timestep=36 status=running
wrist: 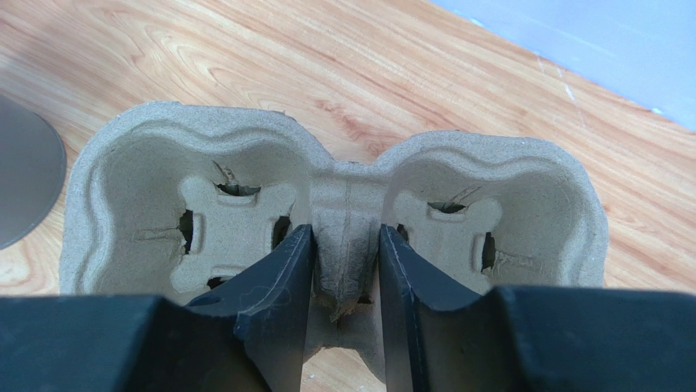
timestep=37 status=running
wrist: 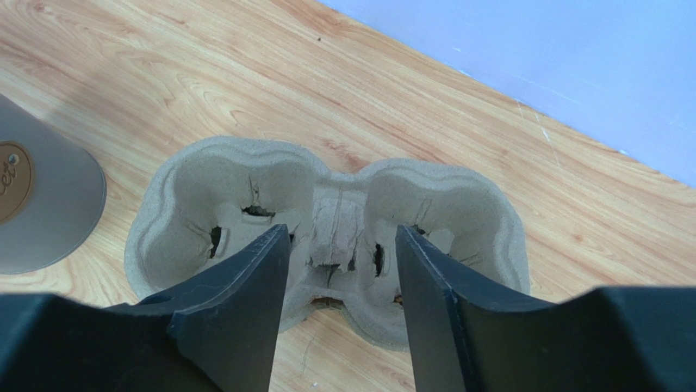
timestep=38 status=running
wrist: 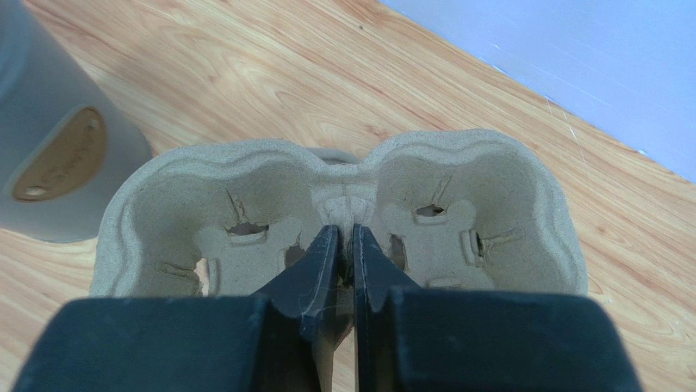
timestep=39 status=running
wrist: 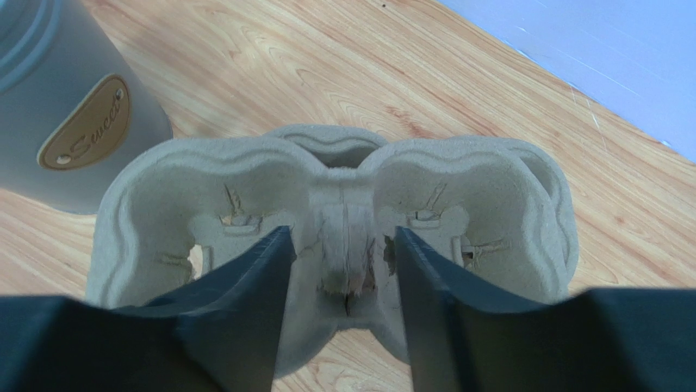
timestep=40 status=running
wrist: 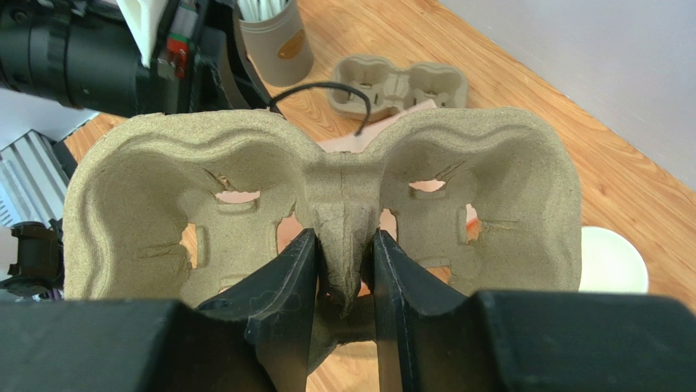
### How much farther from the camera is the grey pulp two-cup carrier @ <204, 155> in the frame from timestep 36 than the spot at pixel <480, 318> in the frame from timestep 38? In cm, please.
11.6

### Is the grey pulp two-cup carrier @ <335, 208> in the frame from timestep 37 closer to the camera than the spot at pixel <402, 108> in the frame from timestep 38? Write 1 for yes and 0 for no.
1

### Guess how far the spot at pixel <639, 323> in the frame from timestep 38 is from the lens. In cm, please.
28.0

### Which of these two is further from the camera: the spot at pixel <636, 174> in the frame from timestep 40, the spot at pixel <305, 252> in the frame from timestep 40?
spot at pixel <636, 174> in the frame from timestep 40

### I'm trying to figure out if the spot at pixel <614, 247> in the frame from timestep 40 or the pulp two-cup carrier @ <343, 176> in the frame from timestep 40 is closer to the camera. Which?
pulp two-cup carrier @ <343, 176> in the frame from timestep 40

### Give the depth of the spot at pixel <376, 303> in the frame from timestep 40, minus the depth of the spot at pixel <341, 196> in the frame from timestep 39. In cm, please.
-2.9

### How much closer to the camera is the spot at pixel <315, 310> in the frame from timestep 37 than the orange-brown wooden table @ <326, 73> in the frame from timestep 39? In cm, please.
5.7

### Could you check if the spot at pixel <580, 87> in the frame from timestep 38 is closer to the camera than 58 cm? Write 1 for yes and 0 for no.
1

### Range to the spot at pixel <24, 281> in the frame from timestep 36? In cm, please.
21.3

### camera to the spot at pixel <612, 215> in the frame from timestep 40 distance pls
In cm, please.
51.0

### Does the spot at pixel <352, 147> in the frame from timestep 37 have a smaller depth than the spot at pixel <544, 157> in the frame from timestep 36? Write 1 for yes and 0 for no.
0

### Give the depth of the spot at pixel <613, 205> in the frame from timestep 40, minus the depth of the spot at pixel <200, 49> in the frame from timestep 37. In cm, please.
19.2

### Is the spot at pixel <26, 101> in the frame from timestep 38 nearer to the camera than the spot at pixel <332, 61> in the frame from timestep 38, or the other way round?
spot at pixel <26, 101> in the frame from timestep 38

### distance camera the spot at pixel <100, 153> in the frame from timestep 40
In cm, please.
12.4

